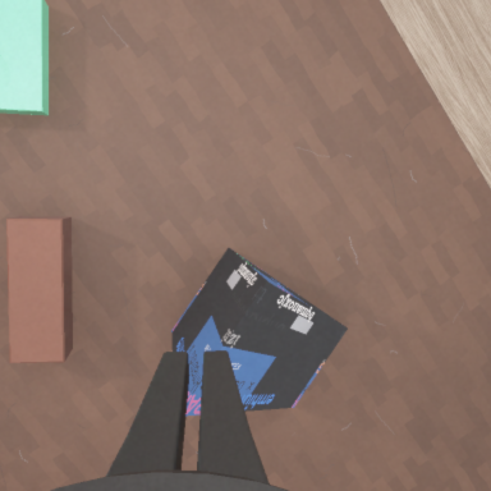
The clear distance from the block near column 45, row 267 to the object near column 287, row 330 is 6.2 centimeters.
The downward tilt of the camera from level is 80°.
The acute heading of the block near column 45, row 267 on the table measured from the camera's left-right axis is 89°.
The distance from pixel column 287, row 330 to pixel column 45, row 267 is 14.3 centimeters.
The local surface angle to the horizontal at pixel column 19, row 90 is 0°.
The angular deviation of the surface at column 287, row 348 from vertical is 37°.
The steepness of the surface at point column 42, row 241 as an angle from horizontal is 0°.
